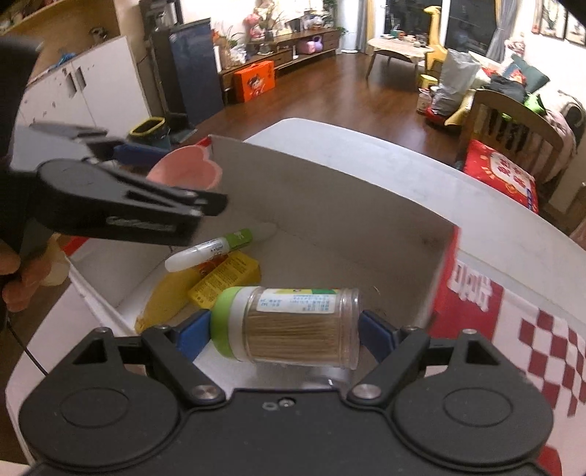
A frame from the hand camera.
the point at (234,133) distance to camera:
1.897 m
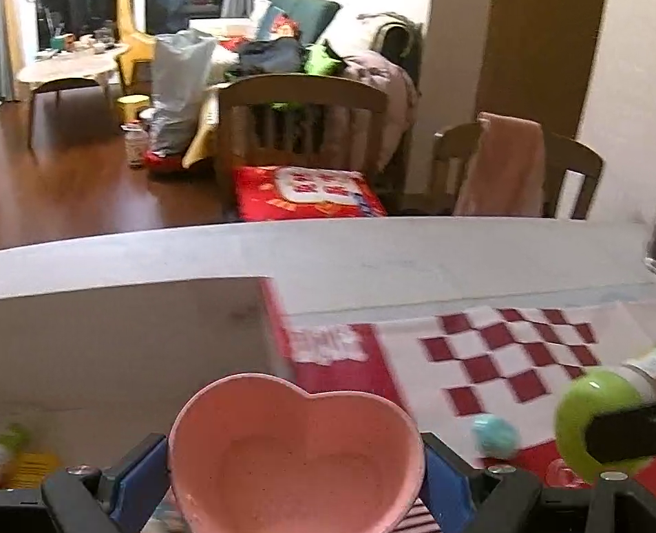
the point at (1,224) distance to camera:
2.054 m
